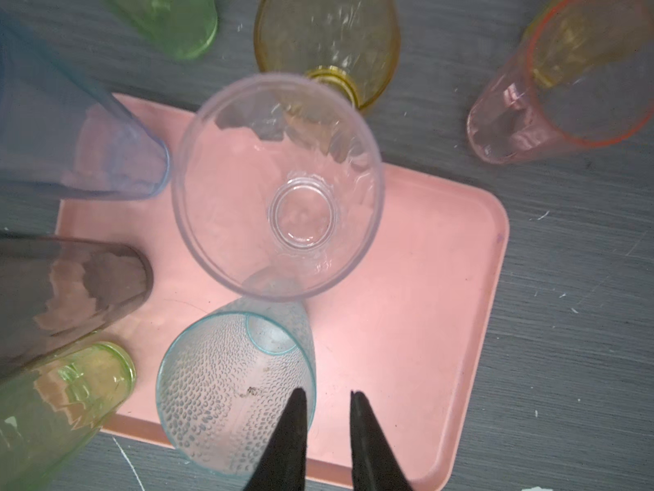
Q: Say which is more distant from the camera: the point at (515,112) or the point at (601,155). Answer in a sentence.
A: The point at (601,155), it's more distant.
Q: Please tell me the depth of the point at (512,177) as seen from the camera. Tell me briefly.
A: Approximately 24.9 centimetres.
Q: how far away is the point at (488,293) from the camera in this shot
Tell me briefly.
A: 24.3 centimetres.
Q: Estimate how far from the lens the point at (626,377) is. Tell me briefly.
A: Somewhere near 25.5 centimetres.
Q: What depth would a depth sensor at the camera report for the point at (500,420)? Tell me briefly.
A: 25.6 centimetres or so.
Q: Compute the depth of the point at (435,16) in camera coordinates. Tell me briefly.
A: About 24.4 centimetres.
